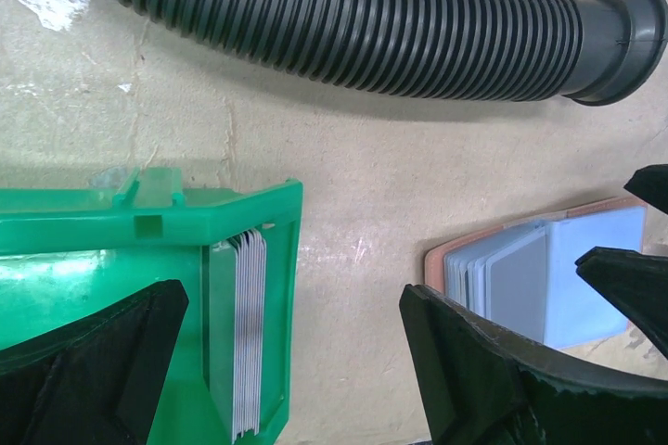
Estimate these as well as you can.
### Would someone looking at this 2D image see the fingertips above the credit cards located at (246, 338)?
Yes

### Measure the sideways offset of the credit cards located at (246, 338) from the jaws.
Left: 0.7 inches

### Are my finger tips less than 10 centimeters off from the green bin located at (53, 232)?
Yes

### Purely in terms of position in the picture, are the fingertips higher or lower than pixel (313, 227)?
Lower

